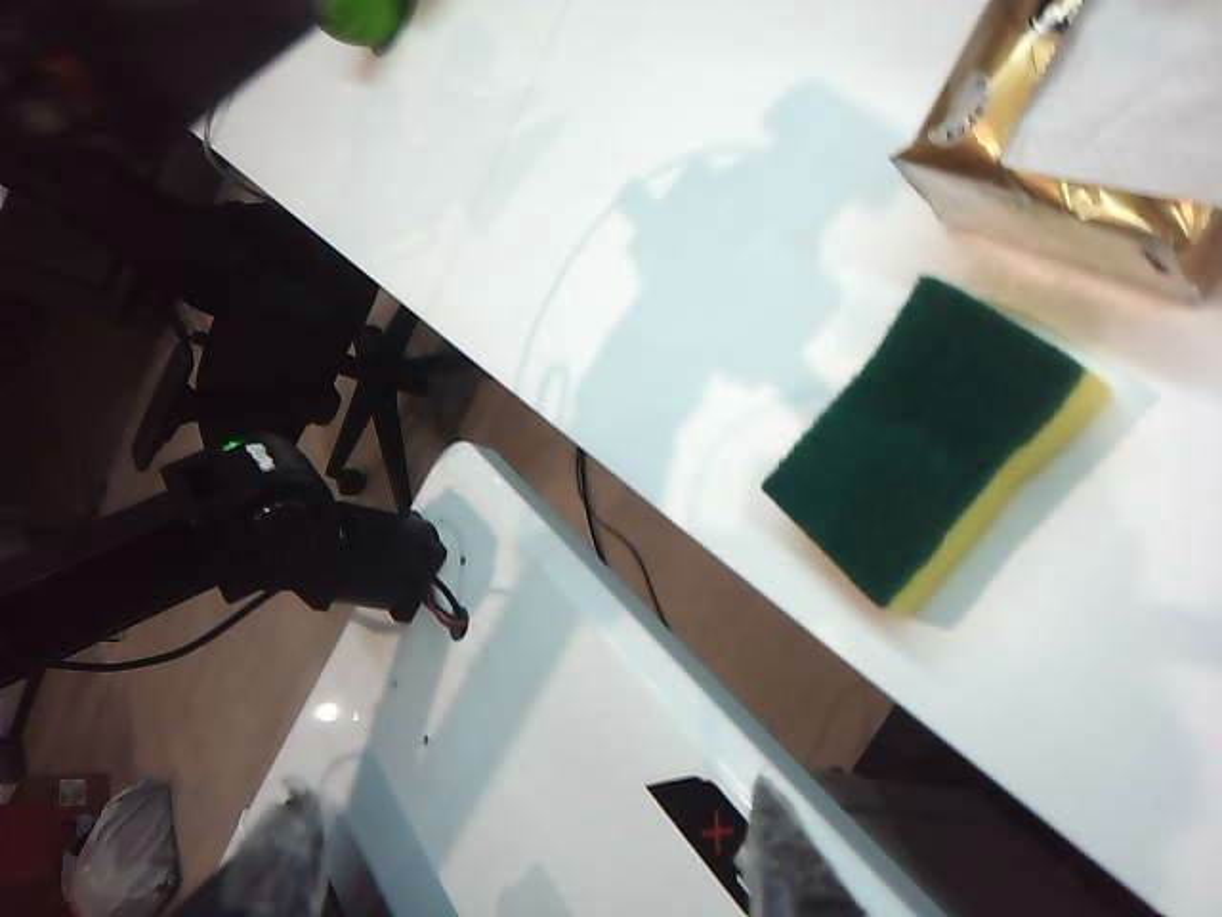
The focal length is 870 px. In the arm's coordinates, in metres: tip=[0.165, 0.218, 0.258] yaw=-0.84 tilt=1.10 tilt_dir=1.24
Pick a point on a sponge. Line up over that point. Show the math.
Sponge: pixel (961, 402)
Where the gripper would land: (1156, 792)
Error right in the image: about -0.030 m
Error up in the image: about 0.122 m
Image right, in the arm's axes = (cos(yaw), sin(yaw)) = (cos(-0.84), sin(-0.84)) = (0.667, -0.745)
Image up, in the arm's axes = (-sin(yaw), cos(yaw)) = (0.745, 0.667)
Move = error right * image right + error up * image up = -0.030 * (0.667, -0.745) + 0.122 * (0.745, 0.667) = (0.071, 0.104) m
Target = tip + move = (0.165, 0.218) + (0.071, 0.104) = (0.236, 0.322) m
Distance to move = sqrt(0.071^2 + 0.104^2) = 0.126 m
Lined up to begin with (within 0.02 m)? 0.126 >= 0.02, so no
